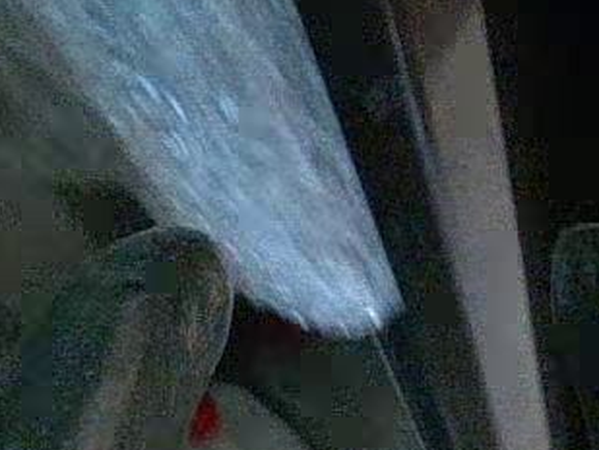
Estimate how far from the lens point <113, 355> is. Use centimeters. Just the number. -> 6.8
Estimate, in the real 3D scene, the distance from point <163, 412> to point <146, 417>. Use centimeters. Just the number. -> 0.5
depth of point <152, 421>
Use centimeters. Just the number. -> 7.1
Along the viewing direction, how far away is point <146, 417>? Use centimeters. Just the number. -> 6.9
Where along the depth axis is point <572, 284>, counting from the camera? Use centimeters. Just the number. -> 9.1
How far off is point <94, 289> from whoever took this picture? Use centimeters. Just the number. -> 7.6
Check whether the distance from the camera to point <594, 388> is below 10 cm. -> Yep.
